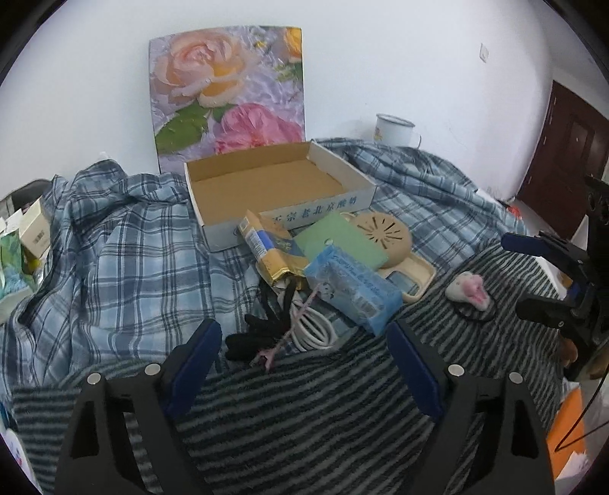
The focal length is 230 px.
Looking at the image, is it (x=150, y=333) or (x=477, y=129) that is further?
(x=477, y=129)

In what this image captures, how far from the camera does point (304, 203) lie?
0.261 meters

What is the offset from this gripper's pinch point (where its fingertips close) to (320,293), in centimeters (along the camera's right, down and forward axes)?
(1.3, -0.5, 6.3)

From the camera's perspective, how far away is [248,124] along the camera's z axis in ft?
1.247

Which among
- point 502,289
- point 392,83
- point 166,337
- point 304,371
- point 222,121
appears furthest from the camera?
point 392,83

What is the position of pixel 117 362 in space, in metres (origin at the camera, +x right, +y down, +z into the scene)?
(-0.162, 0.091, 0.138)

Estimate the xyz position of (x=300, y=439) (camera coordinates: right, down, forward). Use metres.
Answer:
(-0.002, 0.109, 0.109)

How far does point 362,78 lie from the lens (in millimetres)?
469

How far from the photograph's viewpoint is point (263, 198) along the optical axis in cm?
32.7

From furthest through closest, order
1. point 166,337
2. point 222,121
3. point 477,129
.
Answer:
point 477,129, point 222,121, point 166,337

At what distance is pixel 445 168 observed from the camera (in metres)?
0.468

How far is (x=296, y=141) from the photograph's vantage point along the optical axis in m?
0.438

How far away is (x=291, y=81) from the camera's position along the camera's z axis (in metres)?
0.365

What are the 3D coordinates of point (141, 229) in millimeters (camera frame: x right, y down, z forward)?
(-215, -36, 251)

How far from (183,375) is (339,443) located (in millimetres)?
110

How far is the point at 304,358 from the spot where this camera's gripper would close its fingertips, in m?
0.047

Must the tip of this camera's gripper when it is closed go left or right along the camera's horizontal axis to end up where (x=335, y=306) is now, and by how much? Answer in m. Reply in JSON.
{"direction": "right", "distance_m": 0.027}

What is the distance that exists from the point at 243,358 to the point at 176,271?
13.9 cm

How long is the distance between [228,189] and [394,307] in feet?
0.931

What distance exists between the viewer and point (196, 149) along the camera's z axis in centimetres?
36.2

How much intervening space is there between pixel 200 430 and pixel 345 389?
0.326ft

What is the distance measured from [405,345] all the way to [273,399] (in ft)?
0.289

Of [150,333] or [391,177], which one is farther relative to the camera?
[391,177]

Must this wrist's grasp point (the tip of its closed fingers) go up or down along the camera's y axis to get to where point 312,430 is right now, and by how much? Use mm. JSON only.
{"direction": "down", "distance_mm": 73}

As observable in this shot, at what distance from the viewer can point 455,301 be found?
20.7 centimetres

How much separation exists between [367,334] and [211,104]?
428 millimetres

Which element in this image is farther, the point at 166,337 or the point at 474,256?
the point at 474,256
